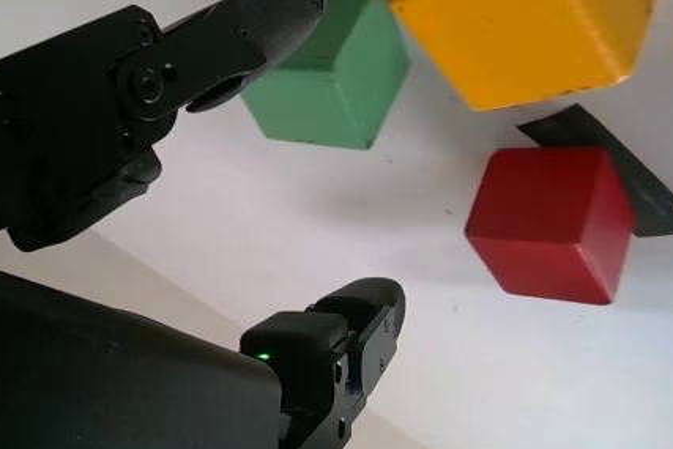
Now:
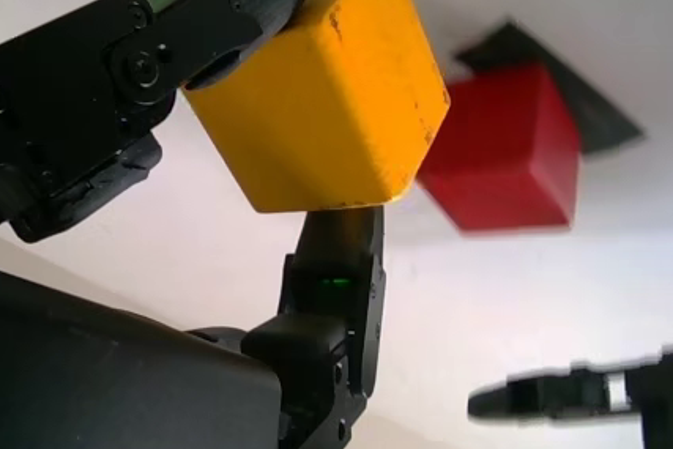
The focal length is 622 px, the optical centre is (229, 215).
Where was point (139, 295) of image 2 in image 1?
[187, 288]
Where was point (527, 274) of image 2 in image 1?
[567, 334]
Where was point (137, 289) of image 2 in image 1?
[187, 282]
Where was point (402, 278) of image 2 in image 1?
[444, 316]
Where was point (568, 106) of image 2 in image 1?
[625, 188]
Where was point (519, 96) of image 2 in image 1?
[576, 176]
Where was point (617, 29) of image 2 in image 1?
out of view
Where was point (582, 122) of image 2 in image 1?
[638, 204]
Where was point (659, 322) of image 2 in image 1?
out of view
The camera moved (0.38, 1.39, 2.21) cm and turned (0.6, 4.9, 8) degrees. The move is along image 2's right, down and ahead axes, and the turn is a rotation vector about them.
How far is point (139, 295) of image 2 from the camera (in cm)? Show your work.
Same point in image 1: (187, 288)
Lens distortion: small
Corrected for the turn = (187, 288) rotated by (-0.6, -4.9, -8) degrees = (144, 304)
Shift in y = 304 − 295 = 9 px, too small to triangulate
Estimated depth ≈ 72.6 cm
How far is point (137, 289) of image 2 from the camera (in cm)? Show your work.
Same point in image 1: (187, 282)
Lens distortion: small
Corrected for the turn = (187, 282) rotated by (-0.6, -4.9, -8) degrees = (144, 298)
Shift in y = 298 − 289 = 9 px, too small to triangulate
Estimated depth ≈ 70.7 cm
